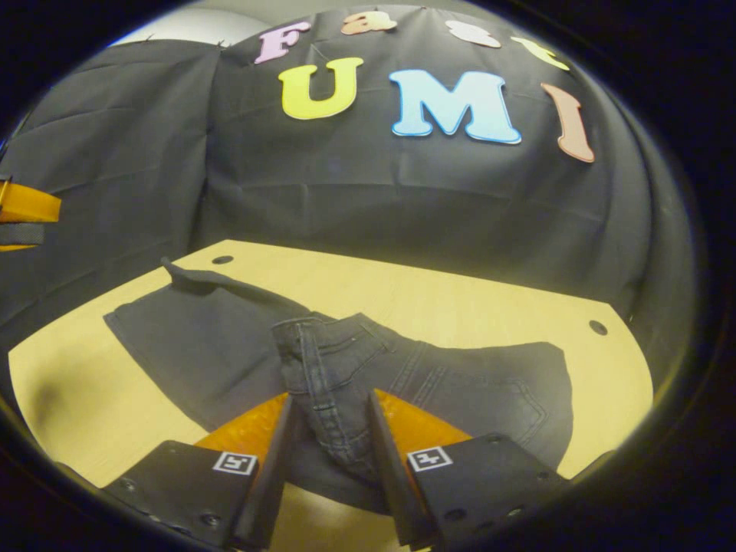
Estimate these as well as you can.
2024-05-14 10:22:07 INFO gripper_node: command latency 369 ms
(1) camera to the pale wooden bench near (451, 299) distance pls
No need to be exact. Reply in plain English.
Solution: 15 in, roughly.
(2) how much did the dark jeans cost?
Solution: can't tell from the photo
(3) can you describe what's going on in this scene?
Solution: a gripper with two orange and black fingers is reaching over a pale wooden table where a dark pair of jeans is laid out. behind the table hangs a black cloth with big colourful letters on it.
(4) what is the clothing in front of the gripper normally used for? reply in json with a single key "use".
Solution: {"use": "wearing on the legs and lower body"}
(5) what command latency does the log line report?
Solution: 369 ms
